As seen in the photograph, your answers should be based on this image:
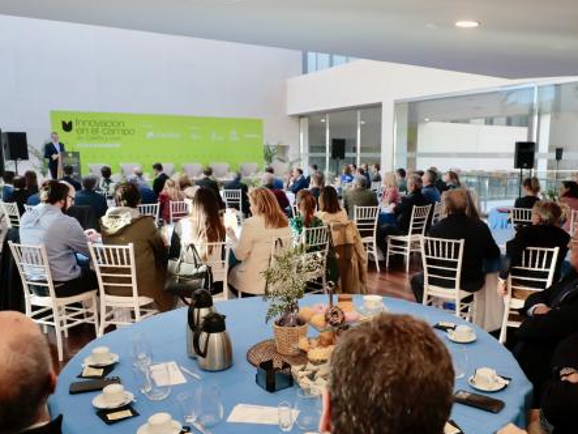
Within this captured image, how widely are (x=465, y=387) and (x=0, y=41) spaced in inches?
589

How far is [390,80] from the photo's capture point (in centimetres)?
1308

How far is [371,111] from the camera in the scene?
14510mm

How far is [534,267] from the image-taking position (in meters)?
4.29

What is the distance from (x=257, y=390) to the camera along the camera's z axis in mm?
1976

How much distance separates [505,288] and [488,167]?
28.2 ft

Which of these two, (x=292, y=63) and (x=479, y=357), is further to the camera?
(x=292, y=63)

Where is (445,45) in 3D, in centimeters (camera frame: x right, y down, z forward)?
(167, -180, 592)

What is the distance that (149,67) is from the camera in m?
15.7

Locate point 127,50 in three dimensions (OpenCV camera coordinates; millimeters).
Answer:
(-4268, -4379, 15406)

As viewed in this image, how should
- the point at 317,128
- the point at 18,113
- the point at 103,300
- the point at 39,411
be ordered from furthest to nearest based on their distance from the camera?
the point at 317,128, the point at 18,113, the point at 103,300, the point at 39,411

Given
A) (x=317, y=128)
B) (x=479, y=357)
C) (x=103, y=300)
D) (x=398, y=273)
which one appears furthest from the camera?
(x=317, y=128)

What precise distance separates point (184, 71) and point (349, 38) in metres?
11.4

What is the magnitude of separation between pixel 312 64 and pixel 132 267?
14.3m

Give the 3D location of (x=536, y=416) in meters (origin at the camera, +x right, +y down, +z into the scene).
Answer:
(1.06, 0.85, 2.24)

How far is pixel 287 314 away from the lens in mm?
2267

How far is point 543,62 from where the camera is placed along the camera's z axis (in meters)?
6.92

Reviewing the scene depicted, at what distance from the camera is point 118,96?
15.4 m

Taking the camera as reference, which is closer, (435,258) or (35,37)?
(435,258)

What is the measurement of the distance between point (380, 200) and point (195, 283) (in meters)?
6.26

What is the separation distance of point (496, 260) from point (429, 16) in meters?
2.09

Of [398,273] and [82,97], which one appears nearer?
[398,273]

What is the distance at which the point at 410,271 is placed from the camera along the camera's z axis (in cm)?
758
